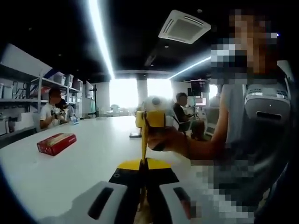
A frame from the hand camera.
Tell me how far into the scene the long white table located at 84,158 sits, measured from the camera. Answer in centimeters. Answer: It's roughly 30.7 cm from the lens.
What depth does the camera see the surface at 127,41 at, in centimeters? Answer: That's 236.5 cm.
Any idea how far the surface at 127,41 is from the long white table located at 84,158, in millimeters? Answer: It's about 3113 mm.
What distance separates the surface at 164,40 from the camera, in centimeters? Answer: Depth: 236.7 cm.
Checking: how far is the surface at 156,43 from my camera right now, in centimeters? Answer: Approximately 256.5 cm.
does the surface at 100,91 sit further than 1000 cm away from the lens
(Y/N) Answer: N
